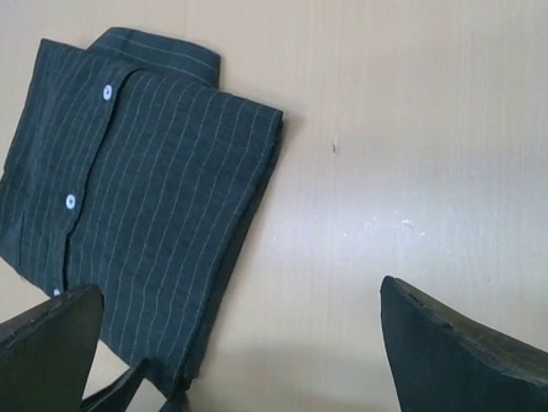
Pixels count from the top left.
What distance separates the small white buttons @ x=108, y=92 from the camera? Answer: Roughly 36.0 centimeters.
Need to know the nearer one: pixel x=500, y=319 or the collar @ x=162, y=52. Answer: Pixel x=500, y=319.
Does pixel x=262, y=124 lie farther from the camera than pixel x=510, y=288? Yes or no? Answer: Yes.
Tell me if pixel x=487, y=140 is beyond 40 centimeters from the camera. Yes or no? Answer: No.
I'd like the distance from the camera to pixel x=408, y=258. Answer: Roughly 26.1 centimeters.
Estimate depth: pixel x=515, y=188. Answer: Roughly 23.7 centimeters.
